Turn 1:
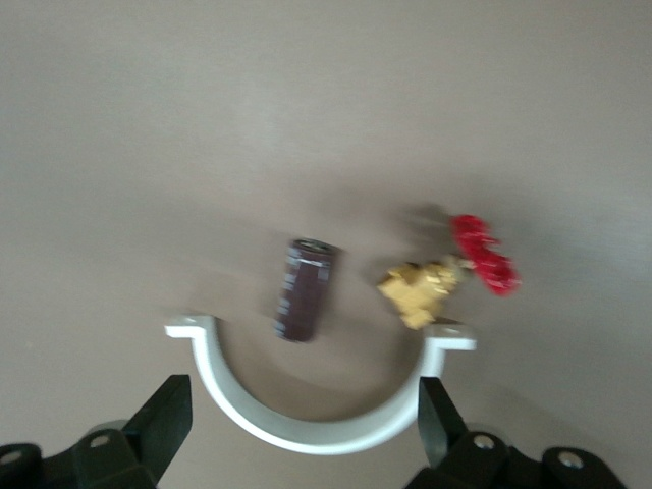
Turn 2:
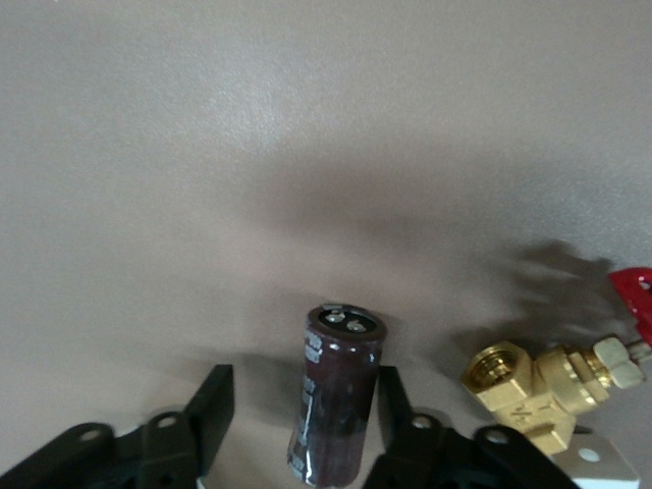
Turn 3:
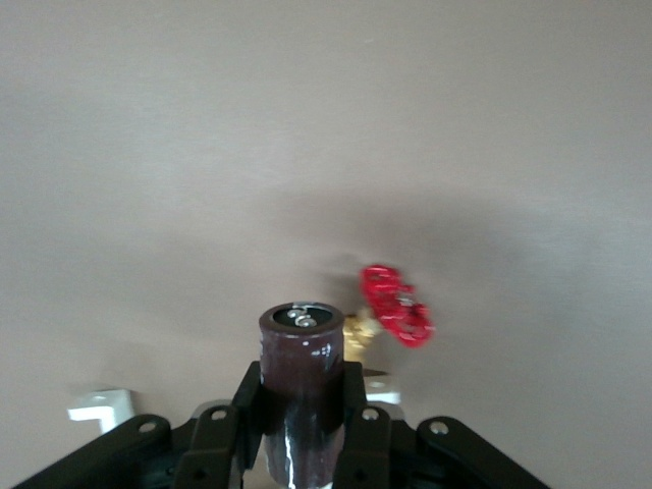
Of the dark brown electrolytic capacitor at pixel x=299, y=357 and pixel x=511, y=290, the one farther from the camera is pixel x=511, y=290.
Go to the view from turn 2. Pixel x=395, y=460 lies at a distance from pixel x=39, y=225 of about 16.1 cm.
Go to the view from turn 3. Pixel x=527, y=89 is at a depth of 22.6 cm.
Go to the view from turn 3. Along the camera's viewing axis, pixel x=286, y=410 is 13.8 cm out.
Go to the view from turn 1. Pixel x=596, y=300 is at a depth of 25.0 cm.
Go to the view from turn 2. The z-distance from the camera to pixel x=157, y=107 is 14.6 cm.
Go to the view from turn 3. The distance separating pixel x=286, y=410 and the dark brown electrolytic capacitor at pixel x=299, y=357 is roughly 2.2 cm.
